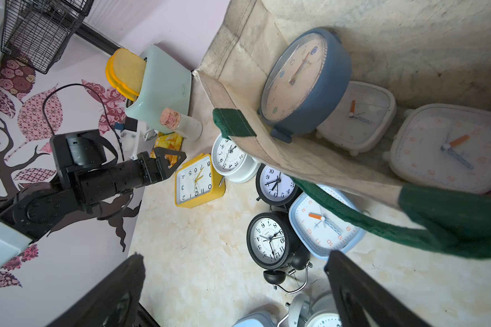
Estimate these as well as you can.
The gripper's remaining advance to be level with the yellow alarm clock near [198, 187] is 33.9 cm.
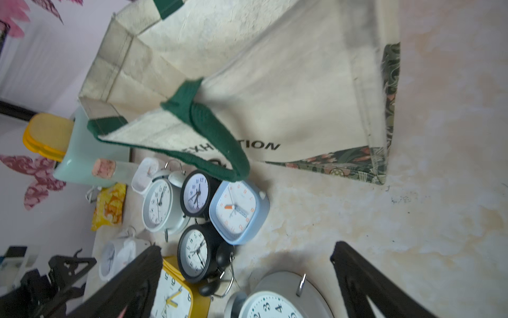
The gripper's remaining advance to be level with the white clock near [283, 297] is 5.2 cm.
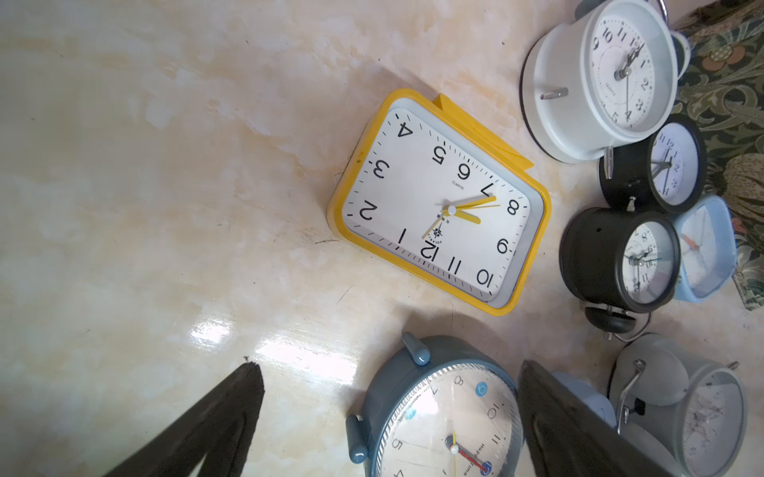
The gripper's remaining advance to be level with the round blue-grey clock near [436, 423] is 4.5 cm.
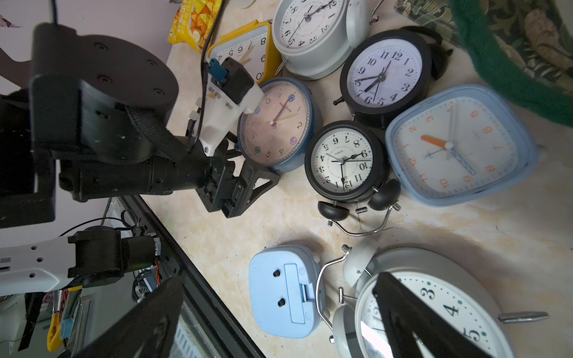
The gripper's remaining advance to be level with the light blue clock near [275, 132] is 20.8 cm.
